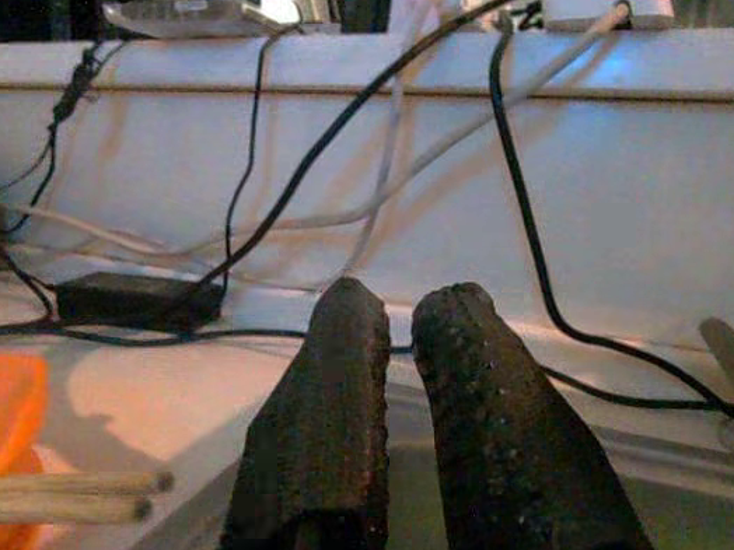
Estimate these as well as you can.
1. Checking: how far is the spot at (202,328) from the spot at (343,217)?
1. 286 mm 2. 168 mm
2
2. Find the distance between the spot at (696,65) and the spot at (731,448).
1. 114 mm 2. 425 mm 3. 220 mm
3
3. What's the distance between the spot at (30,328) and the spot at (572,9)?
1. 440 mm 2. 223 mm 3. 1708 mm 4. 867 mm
1
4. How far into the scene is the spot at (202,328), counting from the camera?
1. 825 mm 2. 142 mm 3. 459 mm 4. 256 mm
3
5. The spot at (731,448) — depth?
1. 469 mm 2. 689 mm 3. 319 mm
3
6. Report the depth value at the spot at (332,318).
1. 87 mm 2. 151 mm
1
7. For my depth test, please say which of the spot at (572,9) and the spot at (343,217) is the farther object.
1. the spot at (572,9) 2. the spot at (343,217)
2
